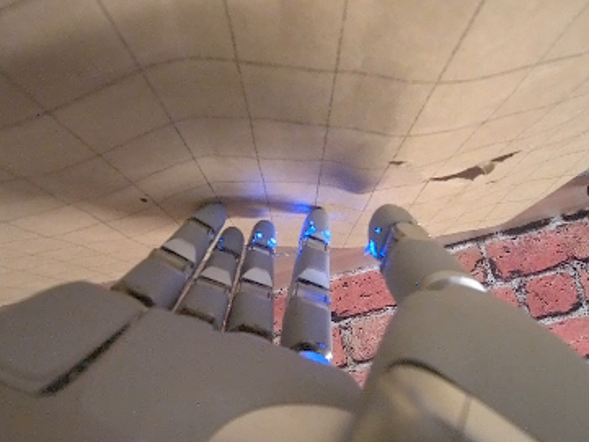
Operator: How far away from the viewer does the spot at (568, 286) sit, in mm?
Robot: 592mm from the camera.
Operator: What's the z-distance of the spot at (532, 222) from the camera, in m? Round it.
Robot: Roughly 0.62m from the viewpoint.
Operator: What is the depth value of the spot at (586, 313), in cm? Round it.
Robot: Roughly 58cm.
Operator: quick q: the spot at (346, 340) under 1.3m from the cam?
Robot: yep
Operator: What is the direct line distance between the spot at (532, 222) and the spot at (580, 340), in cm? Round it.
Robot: 18cm
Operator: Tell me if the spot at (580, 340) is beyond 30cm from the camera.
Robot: yep
